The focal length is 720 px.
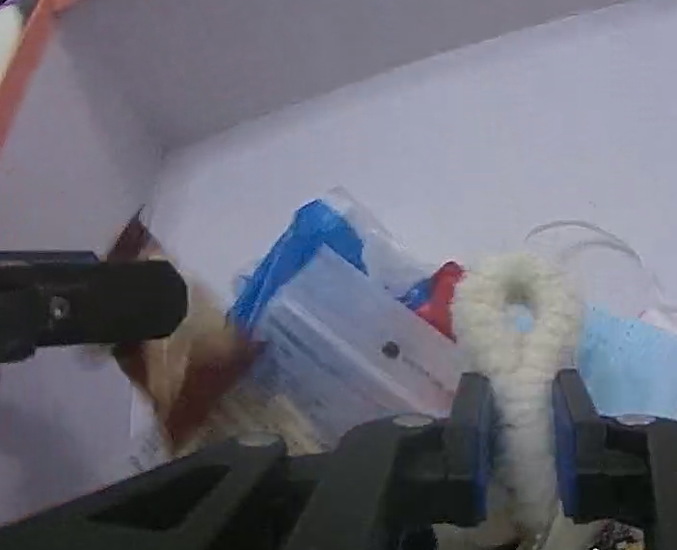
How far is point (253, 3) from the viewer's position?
1.032 feet

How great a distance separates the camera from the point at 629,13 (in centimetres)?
30.4

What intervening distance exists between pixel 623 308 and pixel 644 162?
6.6cm

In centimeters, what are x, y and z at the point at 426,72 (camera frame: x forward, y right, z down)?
(33.6, 4.1, -9.8)

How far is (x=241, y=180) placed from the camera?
35.0 cm

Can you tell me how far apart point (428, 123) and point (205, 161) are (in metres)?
0.12

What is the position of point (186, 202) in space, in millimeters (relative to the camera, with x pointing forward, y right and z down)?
(357, -78, -35)

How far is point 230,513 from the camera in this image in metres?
0.08

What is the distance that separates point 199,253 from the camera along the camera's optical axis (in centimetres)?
33.5

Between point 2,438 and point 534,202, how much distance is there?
0.22m

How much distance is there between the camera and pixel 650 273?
23.7cm

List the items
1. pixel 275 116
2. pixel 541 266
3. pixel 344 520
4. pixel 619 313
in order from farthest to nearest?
pixel 275 116 → pixel 619 313 → pixel 541 266 → pixel 344 520

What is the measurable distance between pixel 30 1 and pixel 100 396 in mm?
230

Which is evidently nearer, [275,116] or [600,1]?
[600,1]

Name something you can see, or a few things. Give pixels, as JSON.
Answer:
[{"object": "fluffy cream cord", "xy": [521, 337]}]

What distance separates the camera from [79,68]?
1.047ft

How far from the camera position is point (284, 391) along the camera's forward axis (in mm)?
207

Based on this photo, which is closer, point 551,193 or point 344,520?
point 344,520
